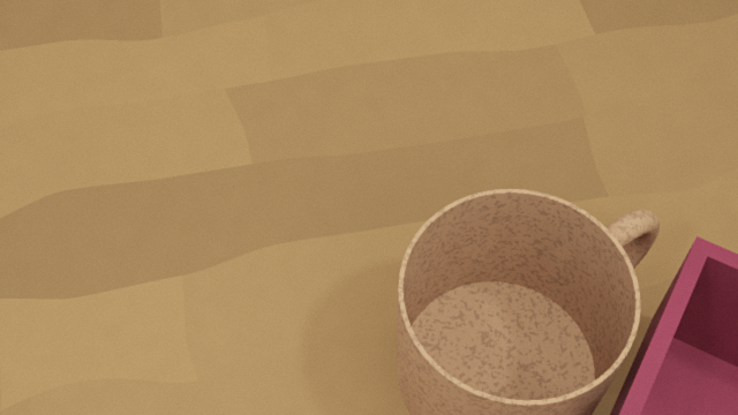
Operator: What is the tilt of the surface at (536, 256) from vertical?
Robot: 1 degree.
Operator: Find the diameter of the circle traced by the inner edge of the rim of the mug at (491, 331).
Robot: 8.3 centimetres.
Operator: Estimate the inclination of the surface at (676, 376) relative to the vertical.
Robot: 90 degrees.
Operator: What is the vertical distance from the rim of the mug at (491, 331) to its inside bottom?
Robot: 7.0 centimetres.
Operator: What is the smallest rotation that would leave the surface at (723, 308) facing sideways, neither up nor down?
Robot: 0 degrees.
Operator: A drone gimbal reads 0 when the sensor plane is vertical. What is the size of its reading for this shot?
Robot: 58 degrees.
